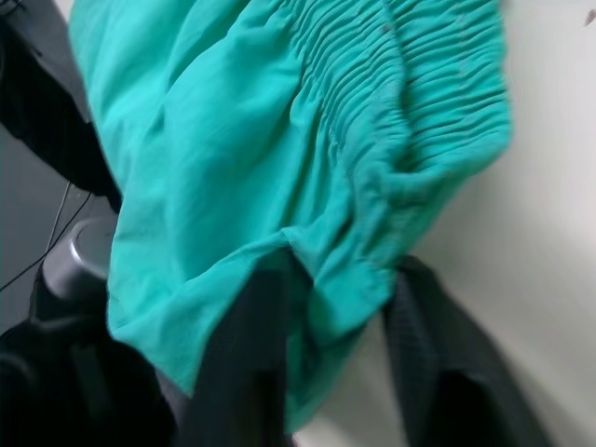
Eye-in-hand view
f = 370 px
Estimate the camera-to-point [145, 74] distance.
162 mm

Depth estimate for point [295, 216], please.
103 mm

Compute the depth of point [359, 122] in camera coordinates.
85 mm

